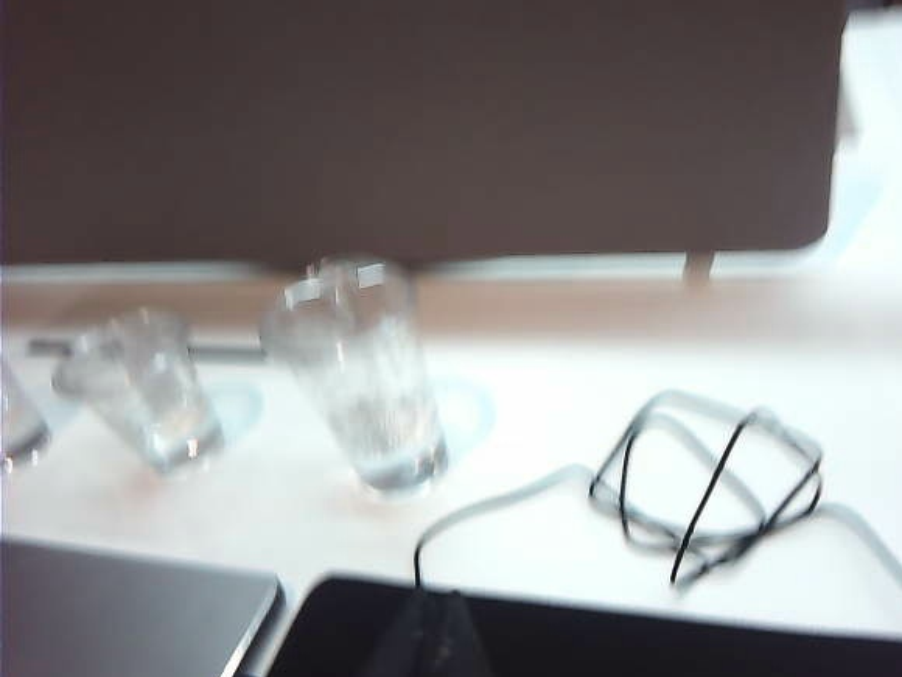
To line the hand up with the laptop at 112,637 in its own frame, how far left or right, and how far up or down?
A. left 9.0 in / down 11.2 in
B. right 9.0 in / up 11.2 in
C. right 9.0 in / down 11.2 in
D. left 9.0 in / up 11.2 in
A

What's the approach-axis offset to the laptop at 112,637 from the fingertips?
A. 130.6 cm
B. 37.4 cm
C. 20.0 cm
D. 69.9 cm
C

